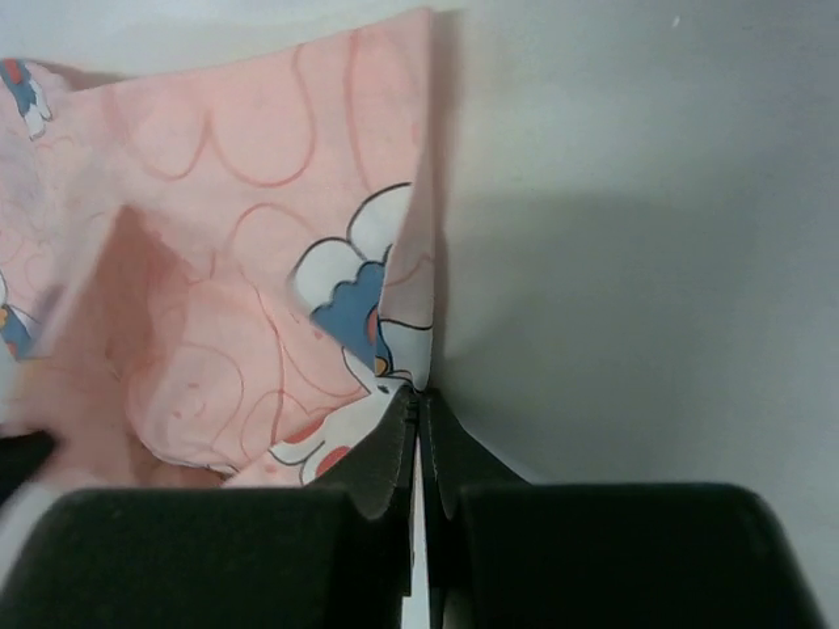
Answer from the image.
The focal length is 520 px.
(1) State the distance between the gripper fingertips and the pink cloth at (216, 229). Roughly is fine. Write numbers in words.
Solution: three inches
